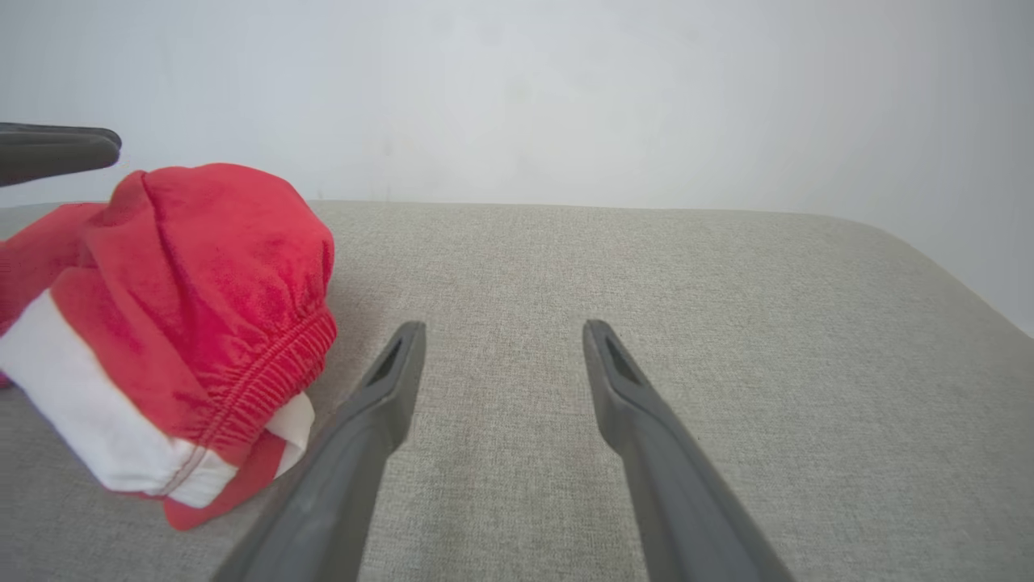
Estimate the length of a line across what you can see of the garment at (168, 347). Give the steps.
True size ≈ 14.0 cm
Endpoints: (168, 167), (168, 521)
Apparent size = 521 - 167 = 354 px
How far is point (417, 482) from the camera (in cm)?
15.8
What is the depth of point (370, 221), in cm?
34.7
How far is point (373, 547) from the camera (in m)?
0.141
